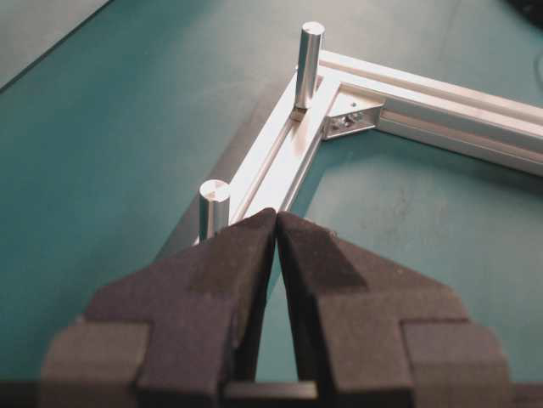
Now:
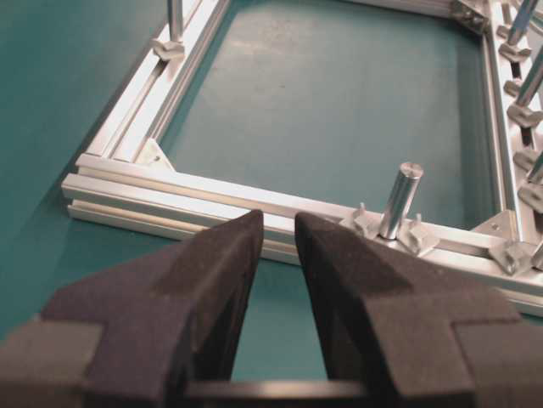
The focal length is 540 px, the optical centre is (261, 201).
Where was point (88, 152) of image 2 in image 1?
out of view
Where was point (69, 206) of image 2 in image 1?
out of view
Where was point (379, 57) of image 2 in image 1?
out of view
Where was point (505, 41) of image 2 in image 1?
out of view
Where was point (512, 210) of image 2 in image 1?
out of view
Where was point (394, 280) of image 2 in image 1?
on the gripper
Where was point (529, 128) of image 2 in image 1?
out of view
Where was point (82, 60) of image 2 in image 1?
[72, 260]
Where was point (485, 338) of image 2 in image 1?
on the gripper
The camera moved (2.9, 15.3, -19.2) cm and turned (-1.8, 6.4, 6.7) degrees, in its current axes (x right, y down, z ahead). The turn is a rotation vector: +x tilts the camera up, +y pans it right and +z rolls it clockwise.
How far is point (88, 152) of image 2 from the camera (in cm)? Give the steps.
Match in image 1: out of view, so can't triangulate
Estimated depth ~ 34.6 cm
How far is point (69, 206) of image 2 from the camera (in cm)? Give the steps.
Match in image 1: out of view, so can't triangulate
Estimated depth ~ 33.6 cm
